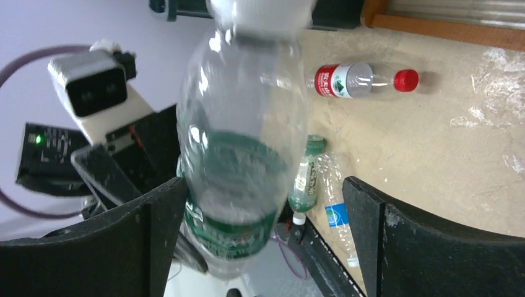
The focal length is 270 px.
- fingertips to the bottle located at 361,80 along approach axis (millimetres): 289
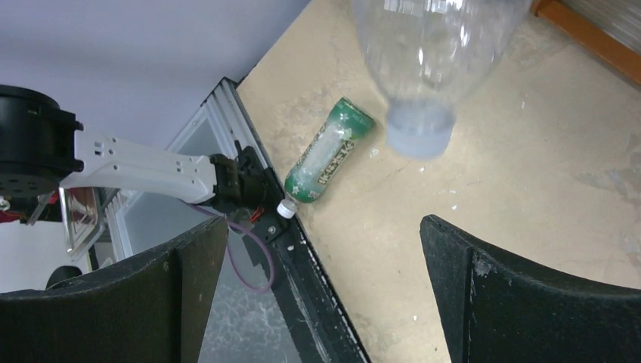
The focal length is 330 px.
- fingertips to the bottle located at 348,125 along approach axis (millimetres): 295
